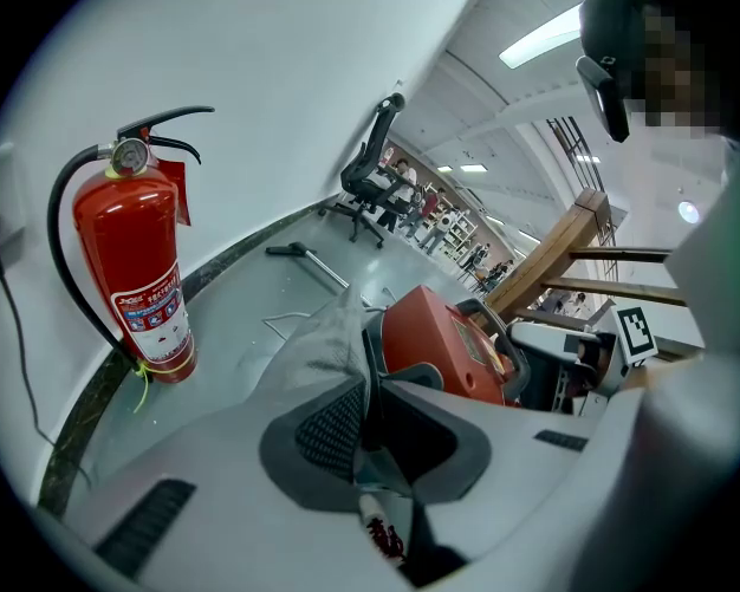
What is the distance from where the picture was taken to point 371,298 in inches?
38.64

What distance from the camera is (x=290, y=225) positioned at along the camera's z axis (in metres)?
0.994

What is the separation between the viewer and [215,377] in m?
0.326

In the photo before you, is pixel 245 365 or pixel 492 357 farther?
pixel 245 365

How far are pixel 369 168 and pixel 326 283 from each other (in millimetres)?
927

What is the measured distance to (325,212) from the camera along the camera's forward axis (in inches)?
56.83

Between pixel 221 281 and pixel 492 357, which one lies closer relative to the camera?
pixel 492 357

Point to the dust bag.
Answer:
(316,349)

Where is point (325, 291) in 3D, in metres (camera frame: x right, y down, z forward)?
(-0.197, -0.021, 0.776)

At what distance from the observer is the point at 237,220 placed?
46.2cm

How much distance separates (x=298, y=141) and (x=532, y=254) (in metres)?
1.208

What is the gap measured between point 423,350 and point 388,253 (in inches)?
65.11

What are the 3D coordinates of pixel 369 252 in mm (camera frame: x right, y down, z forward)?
(-5, -362, 1441)

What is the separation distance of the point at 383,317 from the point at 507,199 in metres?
5.713

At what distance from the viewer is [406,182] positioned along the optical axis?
1.152m

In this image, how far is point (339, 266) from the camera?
3.341 ft

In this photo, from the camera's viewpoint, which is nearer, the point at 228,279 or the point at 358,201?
the point at 228,279

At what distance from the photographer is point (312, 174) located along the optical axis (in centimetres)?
86.2
